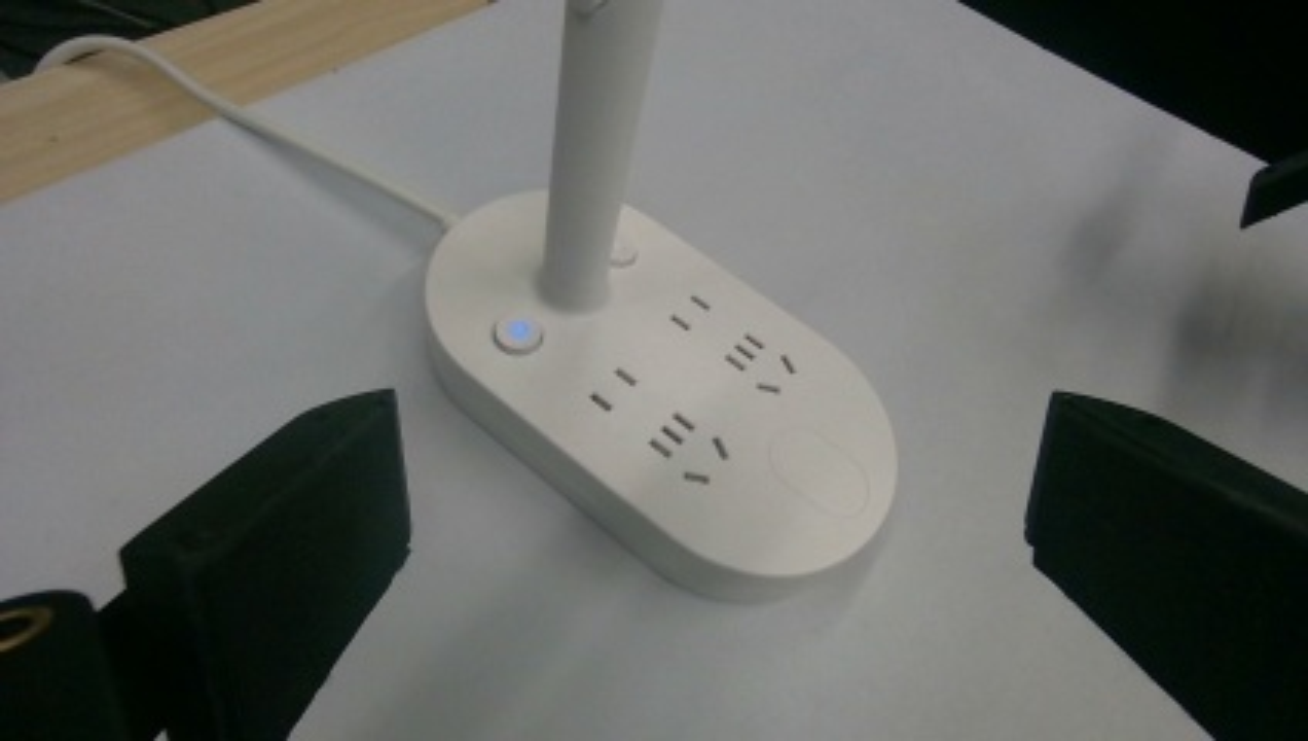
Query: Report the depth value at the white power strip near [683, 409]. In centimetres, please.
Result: 21.8 centimetres.
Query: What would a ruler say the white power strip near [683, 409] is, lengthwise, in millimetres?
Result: 173 millimetres.
